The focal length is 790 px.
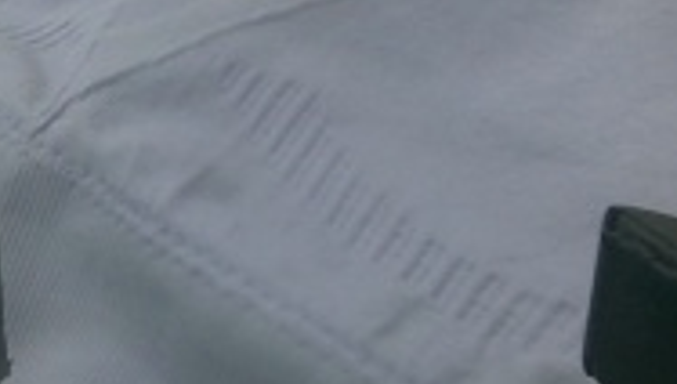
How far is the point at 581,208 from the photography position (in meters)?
0.167

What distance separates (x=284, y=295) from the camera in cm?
15.9

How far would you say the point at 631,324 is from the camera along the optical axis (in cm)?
9.3

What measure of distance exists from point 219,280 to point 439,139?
2.27 inches

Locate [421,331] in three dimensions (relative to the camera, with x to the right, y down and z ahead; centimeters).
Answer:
(1.5, 2.7, 15.6)

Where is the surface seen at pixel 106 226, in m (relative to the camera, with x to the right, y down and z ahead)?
(-0.048, 0.007, 0.157)

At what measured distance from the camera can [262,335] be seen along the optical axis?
159 mm

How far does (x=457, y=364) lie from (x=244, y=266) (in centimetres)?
4.5

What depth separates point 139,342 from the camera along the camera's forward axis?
164 mm

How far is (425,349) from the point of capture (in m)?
0.155

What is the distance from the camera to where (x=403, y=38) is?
187 mm

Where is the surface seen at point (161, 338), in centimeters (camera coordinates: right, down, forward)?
(-3.8, 3.1, 16.2)

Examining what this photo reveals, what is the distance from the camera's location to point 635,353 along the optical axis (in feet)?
0.304

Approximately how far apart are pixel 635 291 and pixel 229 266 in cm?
8.7

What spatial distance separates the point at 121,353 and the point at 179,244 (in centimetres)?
2.9

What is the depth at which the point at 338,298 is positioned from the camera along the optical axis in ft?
0.523
